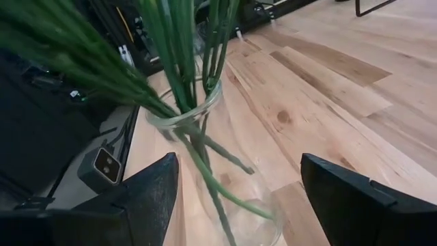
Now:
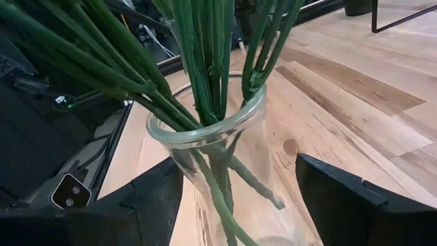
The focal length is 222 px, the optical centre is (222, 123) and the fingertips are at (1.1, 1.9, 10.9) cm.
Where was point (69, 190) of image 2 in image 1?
[105, 160]
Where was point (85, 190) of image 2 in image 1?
[115, 162]
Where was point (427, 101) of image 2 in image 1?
[393, 73]
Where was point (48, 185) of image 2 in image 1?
[88, 156]
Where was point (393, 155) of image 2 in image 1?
[362, 116]
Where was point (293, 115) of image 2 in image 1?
[285, 92]
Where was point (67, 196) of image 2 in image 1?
[104, 165]
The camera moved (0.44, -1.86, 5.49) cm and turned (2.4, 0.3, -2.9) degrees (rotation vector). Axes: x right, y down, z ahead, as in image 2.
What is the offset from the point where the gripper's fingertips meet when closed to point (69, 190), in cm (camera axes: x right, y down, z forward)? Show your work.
Match in image 1: (105, 160)
Lens distortion: small
Corrected for the turn = (105, 160) rotated by (-2.4, -0.3, 2.9) degrees = (101, 164)
Parallax in x = 101 - 69 = 32 px
Pixels from centre = 101 - 222 = -121 px
Depth = (focal length · move right - pixels from centre · move ahead) / parallax = (222 · 0.44 - (-121) · 5.49) / 32 = (97.68 - (-664.29)) / 32 = 761.97 / 32 = 23.8 cm
Right of the camera ≈ -16.7 cm
Down from the camera ≈ 7.3 cm
Offset = (right, down, depth) - fingertips = (-16.7, 7.3, 23.8) - (1.1, 1.9, 10.9) = (-17.8, 5.4, 12.9) cm
Between the fingers? no
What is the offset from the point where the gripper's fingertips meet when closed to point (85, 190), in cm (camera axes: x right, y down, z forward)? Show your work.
Match in image 1: (115, 162)
Lens distortion: small
Corrected for the turn = (115, 162) rotated by (-2.4, -0.3, 2.9) degrees = (111, 166)
Parallax in x = 111 - 85 = 26 px
Pixels from centre = 111 - 222 = -111 px
Depth = (focal length · move right - pixels from centre · move ahead) / parallax = (222 · 0.44 - (-111) · 5.49) / 26 = (97.68 - (-609.39)) / 26 = 707.07 / 26 = 27.2 cm
Right of the camera ≈ -17.1 cm
Down from the camera ≈ 8.4 cm
Offset = (right, down, depth) - fingertips = (-17.1, 8.4, 27.2) - (1.1, 1.9, 10.9) = (-18.2, 6.5, 16.3) cm
Between the fingers? no
